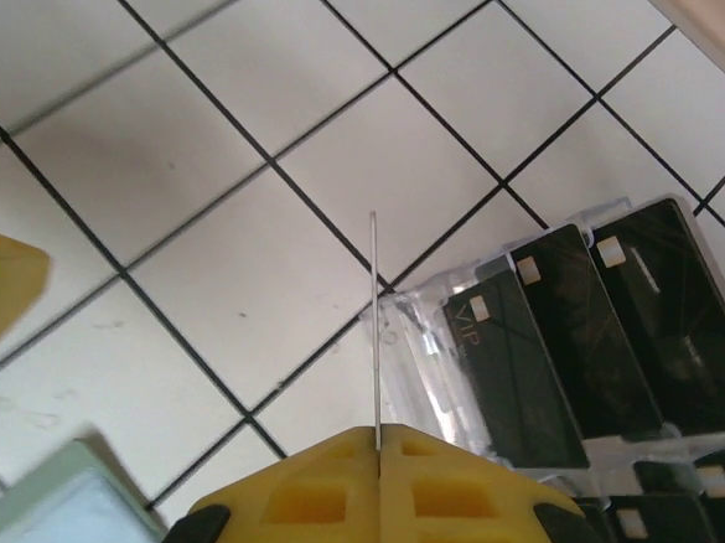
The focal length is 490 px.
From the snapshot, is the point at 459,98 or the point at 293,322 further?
the point at 459,98

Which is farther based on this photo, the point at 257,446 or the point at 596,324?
the point at 257,446

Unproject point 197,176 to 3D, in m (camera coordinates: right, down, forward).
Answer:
(-0.092, -0.053, 0.274)

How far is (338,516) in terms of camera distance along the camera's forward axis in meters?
0.072

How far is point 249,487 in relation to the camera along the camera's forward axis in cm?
6.8

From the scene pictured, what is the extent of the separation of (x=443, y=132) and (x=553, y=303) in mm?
145

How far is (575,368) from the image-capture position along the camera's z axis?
0.196 metres

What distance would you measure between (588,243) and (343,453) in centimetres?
15.8

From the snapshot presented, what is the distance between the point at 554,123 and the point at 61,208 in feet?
0.979

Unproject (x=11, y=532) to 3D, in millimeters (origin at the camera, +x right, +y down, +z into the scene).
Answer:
(-156, 116, 217)

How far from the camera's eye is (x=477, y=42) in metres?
0.325

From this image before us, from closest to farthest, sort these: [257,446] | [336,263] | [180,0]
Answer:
1. [257,446]
2. [336,263]
3. [180,0]

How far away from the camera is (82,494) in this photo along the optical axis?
0.737ft

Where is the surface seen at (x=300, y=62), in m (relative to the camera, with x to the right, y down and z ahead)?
(-0.038, -0.129, 0.302)

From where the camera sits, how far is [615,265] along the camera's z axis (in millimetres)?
192

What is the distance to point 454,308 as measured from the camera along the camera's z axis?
24.4 cm

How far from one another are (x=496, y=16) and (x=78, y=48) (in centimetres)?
26.5

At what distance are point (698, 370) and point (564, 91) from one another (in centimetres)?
21.7

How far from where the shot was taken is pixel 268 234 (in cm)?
27.2

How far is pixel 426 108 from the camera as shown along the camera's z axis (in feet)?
1.007

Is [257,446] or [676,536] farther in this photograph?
[257,446]

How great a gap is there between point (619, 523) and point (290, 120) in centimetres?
26.0

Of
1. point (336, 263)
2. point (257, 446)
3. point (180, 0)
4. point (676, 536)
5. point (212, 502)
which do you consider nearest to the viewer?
point (212, 502)
